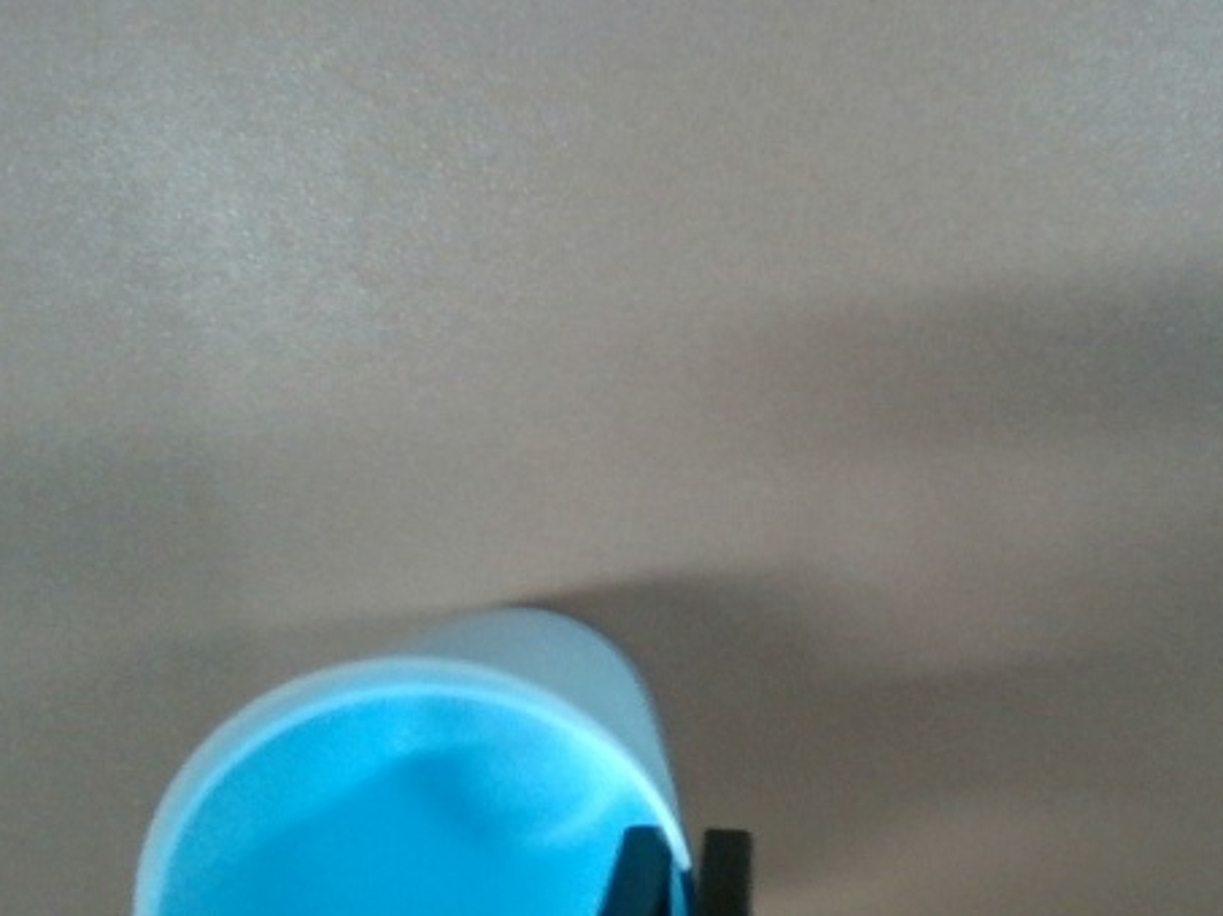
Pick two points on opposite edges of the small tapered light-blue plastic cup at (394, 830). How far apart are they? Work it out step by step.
Real size: about 7.8 cm
Edge pixels: (152, 821), (686, 842)
Size in the image = sqrt((686 - 152)^2 + (842 - 821)^2) = 534 px
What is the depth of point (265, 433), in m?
0.211
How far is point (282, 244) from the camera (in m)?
0.202
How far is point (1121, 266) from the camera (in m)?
0.206
